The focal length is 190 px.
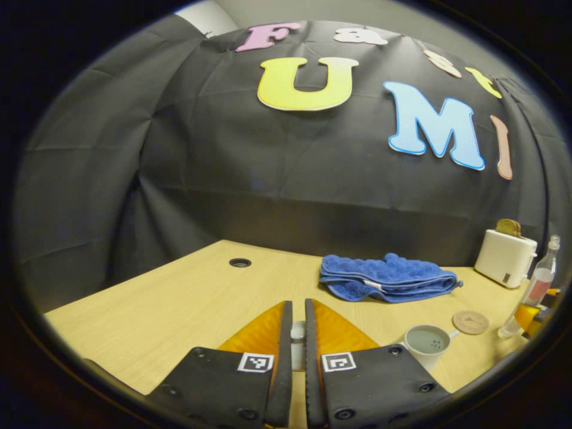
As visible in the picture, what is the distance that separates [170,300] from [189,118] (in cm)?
65.0

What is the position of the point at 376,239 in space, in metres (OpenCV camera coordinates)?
(0.278, 0.087, 0.533)

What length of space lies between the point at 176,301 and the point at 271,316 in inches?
10.02

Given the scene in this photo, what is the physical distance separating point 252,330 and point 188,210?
0.66 m

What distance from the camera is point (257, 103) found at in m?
0.54

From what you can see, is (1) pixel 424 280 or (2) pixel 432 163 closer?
(1) pixel 424 280

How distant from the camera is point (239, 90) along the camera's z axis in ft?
1.75

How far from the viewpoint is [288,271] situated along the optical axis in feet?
1.53

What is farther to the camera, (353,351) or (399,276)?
(399,276)

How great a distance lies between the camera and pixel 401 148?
0.47m

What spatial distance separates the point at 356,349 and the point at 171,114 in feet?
2.79

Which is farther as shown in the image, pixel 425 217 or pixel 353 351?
pixel 425 217

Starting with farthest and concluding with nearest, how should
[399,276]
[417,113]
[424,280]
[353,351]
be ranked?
1. [417,113]
2. [399,276]
3. [424,280]
4. [353,351]

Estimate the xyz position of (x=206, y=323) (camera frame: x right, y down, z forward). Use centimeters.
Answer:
(-12.1, 18.2, 22.2)

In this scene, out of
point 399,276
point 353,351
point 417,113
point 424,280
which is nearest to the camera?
point 353,351

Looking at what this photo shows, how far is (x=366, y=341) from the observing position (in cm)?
7.2

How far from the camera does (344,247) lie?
0.56 metres

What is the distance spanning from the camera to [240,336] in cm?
8.3

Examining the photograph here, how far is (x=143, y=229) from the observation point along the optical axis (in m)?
0.63

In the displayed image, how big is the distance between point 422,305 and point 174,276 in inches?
21.29

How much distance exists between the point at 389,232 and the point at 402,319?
1.074 ft

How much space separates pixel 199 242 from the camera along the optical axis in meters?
0.68

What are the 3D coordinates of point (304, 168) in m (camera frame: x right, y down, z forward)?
(0.054, -0.153, 0.546)
